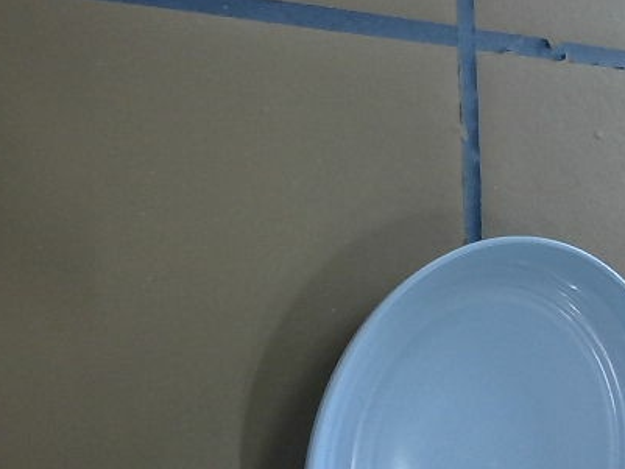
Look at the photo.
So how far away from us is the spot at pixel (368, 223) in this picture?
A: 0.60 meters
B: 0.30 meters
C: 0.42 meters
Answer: B
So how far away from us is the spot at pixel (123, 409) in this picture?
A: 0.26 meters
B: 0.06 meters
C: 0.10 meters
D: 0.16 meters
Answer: A
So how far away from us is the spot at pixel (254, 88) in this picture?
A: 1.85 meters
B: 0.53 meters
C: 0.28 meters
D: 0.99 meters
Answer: C
